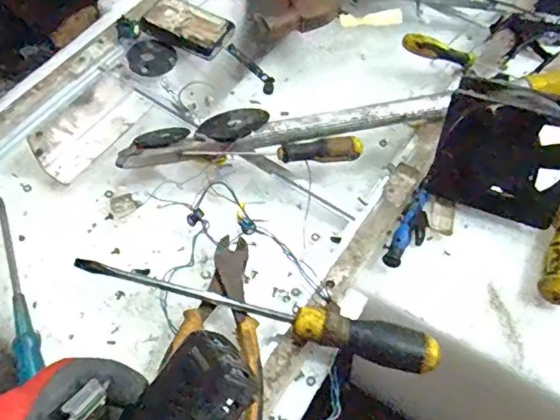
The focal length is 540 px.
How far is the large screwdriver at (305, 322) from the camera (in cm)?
45.8
